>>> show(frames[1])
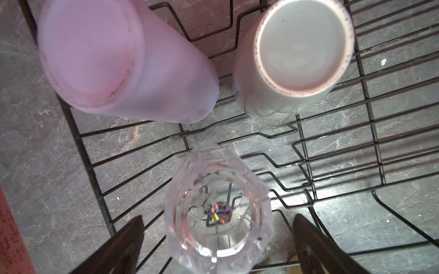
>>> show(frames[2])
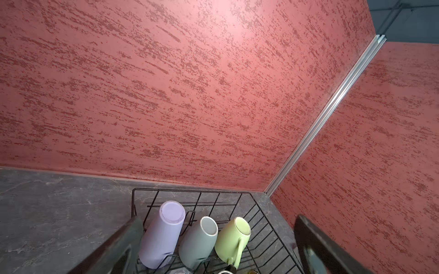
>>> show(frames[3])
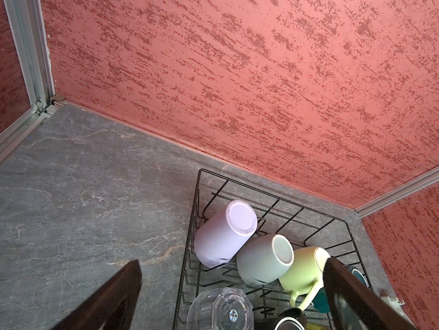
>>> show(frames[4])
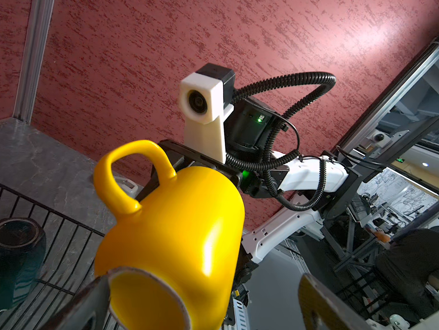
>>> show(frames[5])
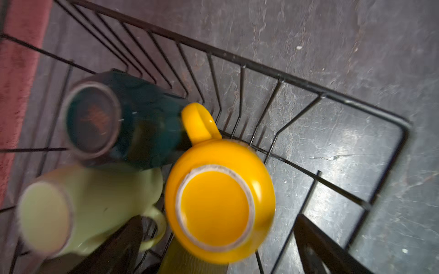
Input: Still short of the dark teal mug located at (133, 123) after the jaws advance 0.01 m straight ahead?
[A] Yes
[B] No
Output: A
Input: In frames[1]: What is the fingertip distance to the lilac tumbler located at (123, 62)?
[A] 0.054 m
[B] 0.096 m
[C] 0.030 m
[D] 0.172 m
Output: B
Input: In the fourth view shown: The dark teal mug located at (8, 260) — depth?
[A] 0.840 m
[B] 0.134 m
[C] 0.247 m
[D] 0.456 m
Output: C
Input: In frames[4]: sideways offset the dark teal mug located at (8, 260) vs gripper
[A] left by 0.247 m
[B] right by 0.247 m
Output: A
